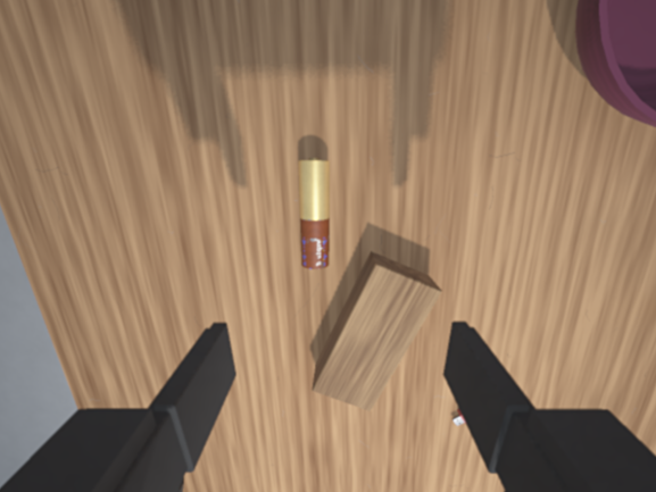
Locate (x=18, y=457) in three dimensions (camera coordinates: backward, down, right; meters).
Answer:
(-1.420, 1.102, -1.602)

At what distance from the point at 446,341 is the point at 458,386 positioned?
0.387ft

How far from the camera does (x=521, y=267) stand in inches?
7.02

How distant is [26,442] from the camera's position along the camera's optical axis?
4.553 ft

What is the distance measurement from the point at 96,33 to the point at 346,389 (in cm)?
26.0

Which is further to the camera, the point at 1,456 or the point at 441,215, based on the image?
the point at 1,456

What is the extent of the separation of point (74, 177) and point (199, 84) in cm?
10.3

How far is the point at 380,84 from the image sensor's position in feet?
0.500

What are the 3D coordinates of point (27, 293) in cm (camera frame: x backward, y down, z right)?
(-114.7, 20.2, -125.2)

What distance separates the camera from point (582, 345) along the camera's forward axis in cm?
19.3

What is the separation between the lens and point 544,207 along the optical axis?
0.167 m

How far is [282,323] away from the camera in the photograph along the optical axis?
0.650 feet

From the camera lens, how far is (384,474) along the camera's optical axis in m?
0.236

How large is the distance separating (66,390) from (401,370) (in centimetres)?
177.7

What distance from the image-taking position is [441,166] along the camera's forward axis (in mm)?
163

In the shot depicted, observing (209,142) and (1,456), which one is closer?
(209,142)

